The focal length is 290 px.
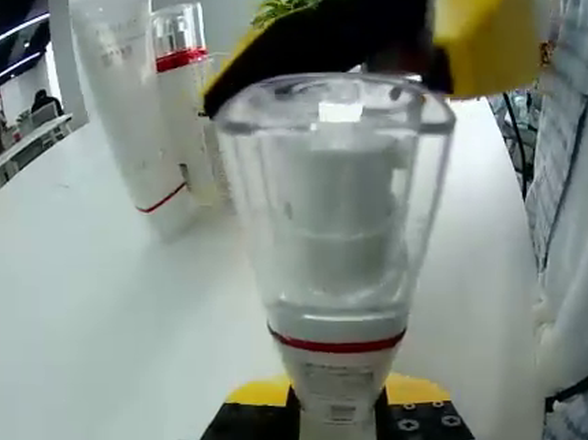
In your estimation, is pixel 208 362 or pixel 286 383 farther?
pixel 208 362

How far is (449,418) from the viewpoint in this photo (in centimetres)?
6.0

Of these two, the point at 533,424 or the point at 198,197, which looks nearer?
the point at 533,424

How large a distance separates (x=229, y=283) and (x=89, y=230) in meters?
0.182

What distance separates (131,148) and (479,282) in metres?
0.232

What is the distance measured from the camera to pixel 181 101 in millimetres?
182

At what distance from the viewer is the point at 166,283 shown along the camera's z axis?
0.170 m

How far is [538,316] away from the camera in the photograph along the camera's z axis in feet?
0.377

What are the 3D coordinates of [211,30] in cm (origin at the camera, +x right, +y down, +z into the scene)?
(-87.9, -188.2, 234.3)

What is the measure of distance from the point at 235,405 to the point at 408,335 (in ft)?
0.292

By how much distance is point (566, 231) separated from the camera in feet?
0.352

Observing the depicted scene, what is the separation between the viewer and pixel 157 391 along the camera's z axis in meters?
0.113

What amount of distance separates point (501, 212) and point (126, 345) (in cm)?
28.4

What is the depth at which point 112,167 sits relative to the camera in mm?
353

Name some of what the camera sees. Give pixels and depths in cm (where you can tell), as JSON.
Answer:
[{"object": "white table", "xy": [86, 308], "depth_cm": 15.6}, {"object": "white pump bottle", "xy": [334, 239]}, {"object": "tall white tube", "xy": [134, 89], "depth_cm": 14.5}, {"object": "red-capped clear bottle", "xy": [185, 75]}]

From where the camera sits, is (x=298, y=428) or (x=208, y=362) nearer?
(x=298, y=428)

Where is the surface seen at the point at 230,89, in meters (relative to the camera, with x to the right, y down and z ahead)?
(-0.017, -0.033, 0.066)

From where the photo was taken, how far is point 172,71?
0.565 feet
